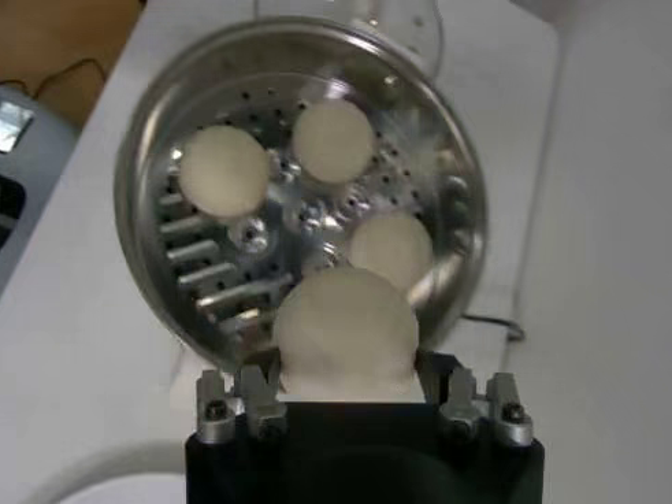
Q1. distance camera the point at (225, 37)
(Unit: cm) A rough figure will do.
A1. Around 34cm.

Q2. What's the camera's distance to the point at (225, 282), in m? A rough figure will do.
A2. Close to 0.38m.

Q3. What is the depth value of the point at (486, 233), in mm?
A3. Around 377mm.

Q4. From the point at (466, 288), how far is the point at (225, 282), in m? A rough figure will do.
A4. It comes to 0.20m.

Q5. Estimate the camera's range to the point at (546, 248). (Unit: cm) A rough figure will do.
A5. It's 62cm away.

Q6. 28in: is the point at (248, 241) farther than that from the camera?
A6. No

